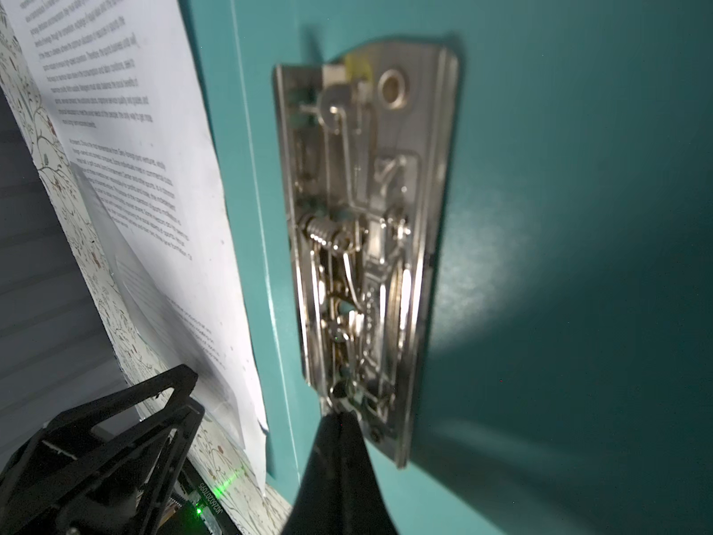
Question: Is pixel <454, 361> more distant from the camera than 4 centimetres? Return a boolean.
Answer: True

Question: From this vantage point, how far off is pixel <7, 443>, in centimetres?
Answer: 42.5 centimetres, roughly.

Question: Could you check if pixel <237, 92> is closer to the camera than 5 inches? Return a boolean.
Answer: True

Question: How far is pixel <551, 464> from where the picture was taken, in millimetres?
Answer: Depth: 63 millimetres.

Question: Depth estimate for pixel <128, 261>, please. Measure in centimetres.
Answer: 21.1 centimetres.

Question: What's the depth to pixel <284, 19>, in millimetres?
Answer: The camera is 59 millimetres from pixel <284, 19>.

